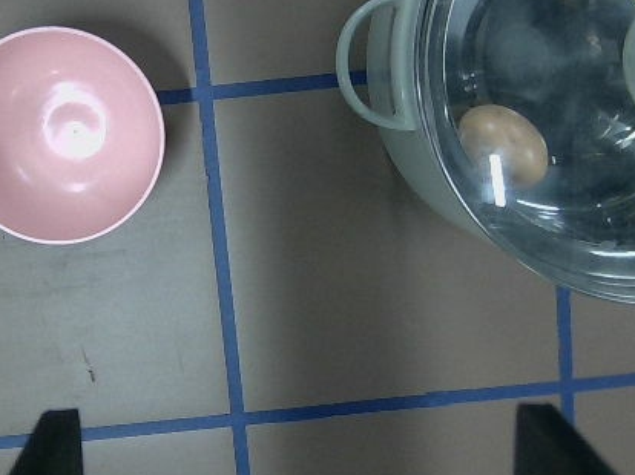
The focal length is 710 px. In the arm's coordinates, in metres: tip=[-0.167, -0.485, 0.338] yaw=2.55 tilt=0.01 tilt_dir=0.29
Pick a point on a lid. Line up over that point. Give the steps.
Lid: pixel (572, 66)
Spot straight below the gripper: (259, 193)
Gap right in the picture ≈ 0.197 m
Gap up in the picture ≈ 0.084 m
Picture right, in the arm's axes = (cos(yaw), sin(yaw)) = (cos(2.55), sin(2.55)) = (-0.830, 0.558)
Picture up, in the arm's axes = (-sin(yaw), cos(yaw)) = (-0.558, -0.830)
Move = gap right * picture right + gap up * picture up = 0.197 * (-0.830, 0.558) + 0.084 * (-0.558, -0.830) = (-0.210, 0.040) m
New position = tip + move = (-0.167, -0.485) + (-0.210, 0.040) = (-0.377, -0.445) m
Length of the move = sqrt((-0.210)^2 + 0.040^2) = 0.214 m
Already lined up (within 0.02 m)? 0.214 >= 0.02, so no
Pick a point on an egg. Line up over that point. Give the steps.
Egg: pixel (490, 127)
Spot straight below the gripper: (259, 193)
Gap right in the picture ≈ 0.135 m
Gap up in the picture ≈ 0.048 m
Picture right, in the arm's axes = (cos(yaw), sin(yaw)) = (cos(2.55), sin(2.55)) = (-0.830, 0.558)
Picture up, in the arm's axes = (-sin(yaw), cos(yaw)) = (-0.558, -0.830)
Move = gap right * picture right + gap up * picture up = 0.135 * (-0.830, 0.558) + 0.048 * (-0.558, -0.830) = (-0.139, 0.035) m
New position = tip + move = (-0.167, -0.485) + (-0.139, 0.035) = (-0.306, -0.450) m
Length of the move = sqrt((-0.139)^2 + 0.035^2) = 0.143 m
Already lined up (within 0.02 m)? 0.143 >= 0.02, so no
